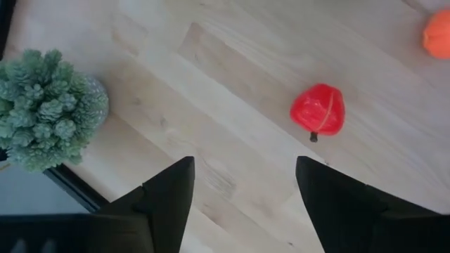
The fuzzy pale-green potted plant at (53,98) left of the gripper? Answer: yes
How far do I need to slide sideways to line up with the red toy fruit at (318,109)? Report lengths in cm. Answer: right: 8.5
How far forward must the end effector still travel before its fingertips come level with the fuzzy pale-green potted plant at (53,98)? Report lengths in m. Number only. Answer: 0.162
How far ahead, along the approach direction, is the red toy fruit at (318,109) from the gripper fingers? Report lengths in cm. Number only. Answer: 13.4
